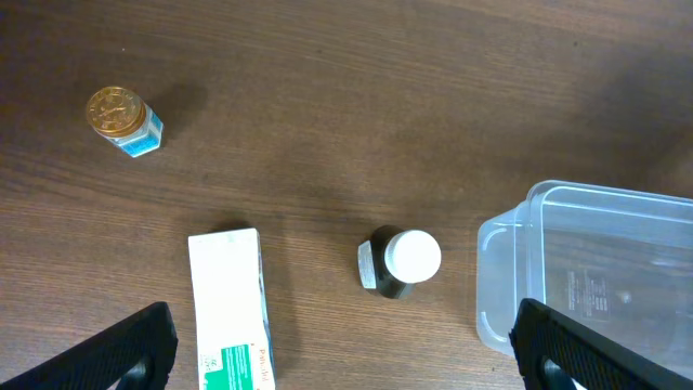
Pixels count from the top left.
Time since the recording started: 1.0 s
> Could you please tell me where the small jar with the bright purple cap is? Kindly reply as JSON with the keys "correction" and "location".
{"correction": "The small jar's cap is gold, not purple.", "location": "upper left of the photo"}
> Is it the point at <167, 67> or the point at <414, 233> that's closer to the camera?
the point at <414, 233>
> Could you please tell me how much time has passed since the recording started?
1.0 s has passed since the recording started.
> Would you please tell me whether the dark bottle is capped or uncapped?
Capped.
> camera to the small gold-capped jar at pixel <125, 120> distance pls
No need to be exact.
about 0.26m
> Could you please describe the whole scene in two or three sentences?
A brown wood-grain surface holds a small jar with a gold cap, a dark bottle with a white cap, and a white and green box. A clear plastic container sits at the right side. Two dark gripper fingers reach in from the bottom corners of the view.
